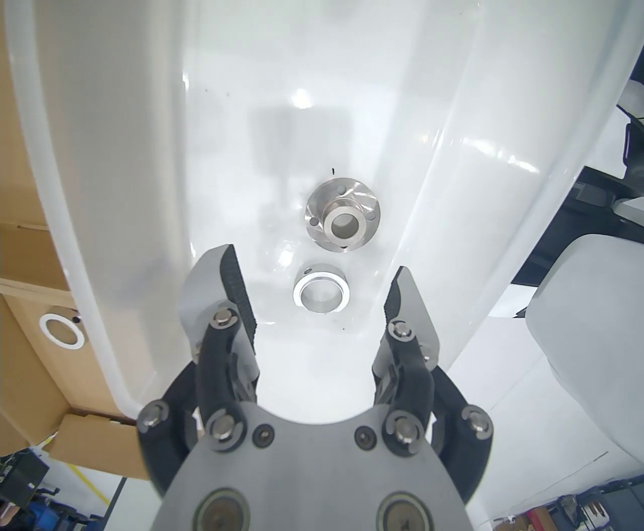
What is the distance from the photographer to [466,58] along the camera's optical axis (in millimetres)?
139

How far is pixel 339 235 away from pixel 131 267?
135mm

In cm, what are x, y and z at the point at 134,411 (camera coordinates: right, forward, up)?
(-12.2, 15.7, -9.7)

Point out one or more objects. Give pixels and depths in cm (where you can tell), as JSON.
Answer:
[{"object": "flange", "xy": [343, 224], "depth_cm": 17.0}, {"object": "ring", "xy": [320, 295]}, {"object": "tray", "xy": [76, 201], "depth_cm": 9.3}]

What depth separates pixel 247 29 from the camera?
0.436ft

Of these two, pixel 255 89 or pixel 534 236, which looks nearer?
pixel 534 236

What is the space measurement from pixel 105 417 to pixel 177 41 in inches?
18.50

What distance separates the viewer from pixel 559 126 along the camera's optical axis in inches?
3.82

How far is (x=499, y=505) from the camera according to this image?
2415 millimetres

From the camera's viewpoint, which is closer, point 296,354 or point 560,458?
point 296,354

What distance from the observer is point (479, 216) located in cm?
13.4

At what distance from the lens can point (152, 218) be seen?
161 millimetres

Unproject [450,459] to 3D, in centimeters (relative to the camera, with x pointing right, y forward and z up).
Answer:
(3.7, 6.1, -5.1)

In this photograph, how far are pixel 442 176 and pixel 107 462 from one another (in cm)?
52.4

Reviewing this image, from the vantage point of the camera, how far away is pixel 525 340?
1220mm

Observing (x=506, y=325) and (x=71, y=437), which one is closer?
(x=71, y=437)

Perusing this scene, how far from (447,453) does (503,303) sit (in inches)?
29.85

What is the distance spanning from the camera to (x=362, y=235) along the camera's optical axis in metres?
0.170
